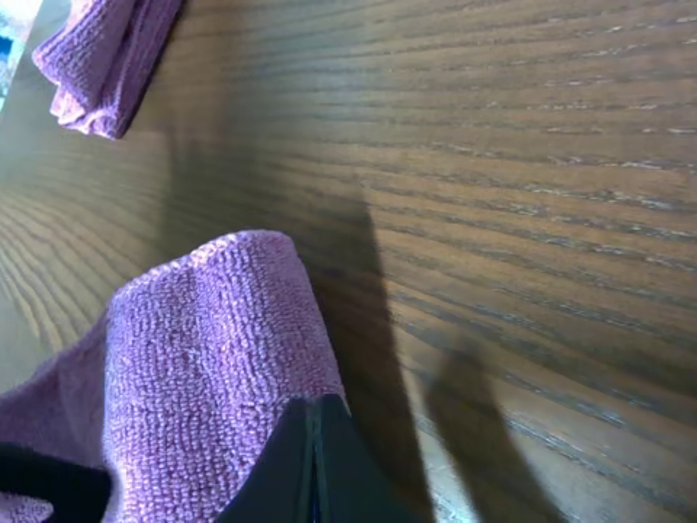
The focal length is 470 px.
How far is the cloth near [211, 363] located from the point at [693, 172]?
1: 109 millimetres 2: 174 millimetres
-> 1
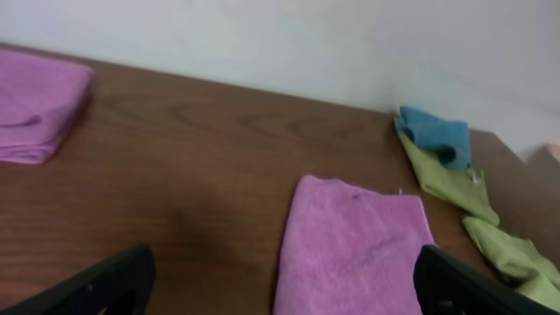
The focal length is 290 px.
How far is the cloth near [354, 245] located from the pale wall near [306, 45]?
1: 1025 millimetres 2: 616 millimetres 3: 371 millimetres 4: 1703 millimetres
-> 3
